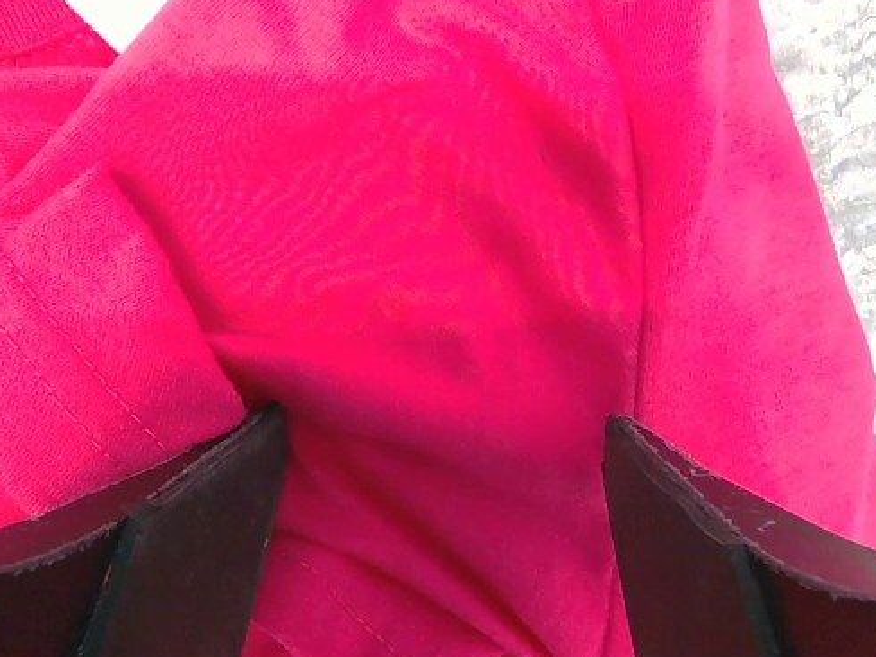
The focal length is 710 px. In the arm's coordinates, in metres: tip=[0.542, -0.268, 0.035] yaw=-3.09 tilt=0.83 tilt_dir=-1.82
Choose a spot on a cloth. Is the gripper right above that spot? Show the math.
Cloth: pixel (449, 185)
Spot straight below the gripper: (441, 426)
Offset right in the picture ≈ 0.003 m
Offset up in the picture ≈ 0.051 m
Picture right, in the arm's axes = (cos(yaw), sin(yaw)) = (cos(-3.09), sin(-3.09)) = (-0.999, -0.052)
Picture up, in the arm's axes = (-sin(yaw), cos(yaw)) = (0.052, -0.999)
Move = offset right · picture right + offset up · picture up = 0.003 · (-0.999, -0.052) + 0.051 · (0.052, -0.999) = (0.000, -0.051) m
New position = tip + move = (0.542, -0.268) + (0.000, -0.051) = (0.542, -0.319) m
Distance to move = √(0.000² + (-0.051)²) = 0.051 m
Lined up (within 0.02 m)? 0.051 ≥ 0.02, so no
